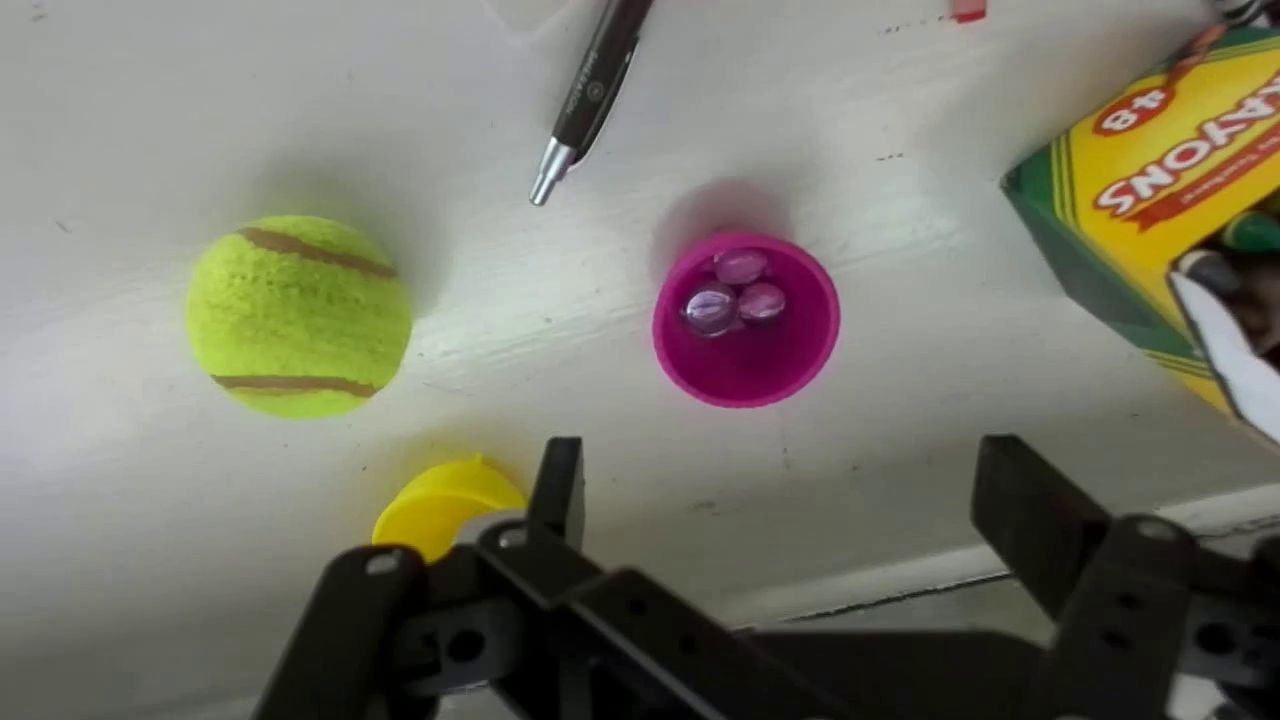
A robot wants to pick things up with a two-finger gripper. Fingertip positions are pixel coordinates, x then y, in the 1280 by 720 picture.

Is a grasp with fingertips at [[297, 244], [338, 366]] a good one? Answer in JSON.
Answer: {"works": false, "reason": "too_narrow"}

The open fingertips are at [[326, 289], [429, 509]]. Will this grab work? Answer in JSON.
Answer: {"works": false, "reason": "finger_hits_object"}

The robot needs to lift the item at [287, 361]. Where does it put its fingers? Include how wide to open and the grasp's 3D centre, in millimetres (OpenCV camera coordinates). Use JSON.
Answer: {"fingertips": [[192, 211], [418, 394]], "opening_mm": 84, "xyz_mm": [-103, -17, 227]}

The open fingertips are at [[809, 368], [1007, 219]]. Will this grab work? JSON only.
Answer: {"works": false, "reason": "slips"}

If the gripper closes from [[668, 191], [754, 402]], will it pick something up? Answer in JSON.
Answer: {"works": true}

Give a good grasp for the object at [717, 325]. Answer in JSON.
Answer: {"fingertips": [[625, 331], [851, 258]]}

